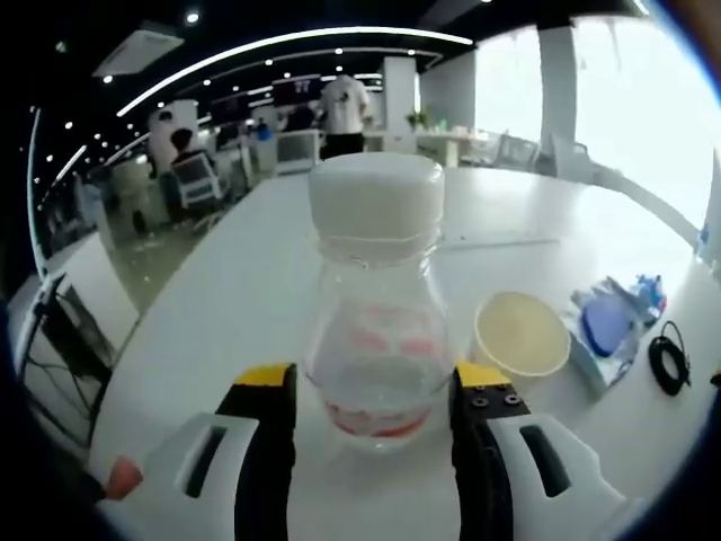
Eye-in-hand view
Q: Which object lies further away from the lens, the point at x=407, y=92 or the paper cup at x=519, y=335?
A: The point at x=407, y=92
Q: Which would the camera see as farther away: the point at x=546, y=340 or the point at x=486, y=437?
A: The point at x=546, y=340
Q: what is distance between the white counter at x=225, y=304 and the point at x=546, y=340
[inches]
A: 13.2 inches
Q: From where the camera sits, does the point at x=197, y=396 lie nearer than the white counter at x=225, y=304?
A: Yes
